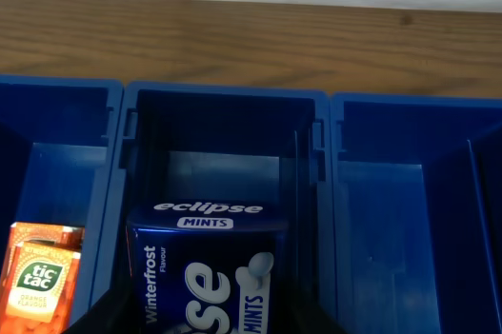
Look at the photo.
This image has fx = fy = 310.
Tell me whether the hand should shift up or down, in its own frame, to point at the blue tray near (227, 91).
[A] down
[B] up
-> B
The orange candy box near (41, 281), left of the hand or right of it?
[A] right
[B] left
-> B
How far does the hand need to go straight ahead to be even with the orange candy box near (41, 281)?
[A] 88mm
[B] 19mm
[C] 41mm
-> C
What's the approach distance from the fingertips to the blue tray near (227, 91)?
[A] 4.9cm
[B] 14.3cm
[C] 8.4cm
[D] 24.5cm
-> C
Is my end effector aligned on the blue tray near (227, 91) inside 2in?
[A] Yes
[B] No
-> A
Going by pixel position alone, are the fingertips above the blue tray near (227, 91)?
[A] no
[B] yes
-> A
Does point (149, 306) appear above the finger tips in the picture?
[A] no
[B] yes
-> A
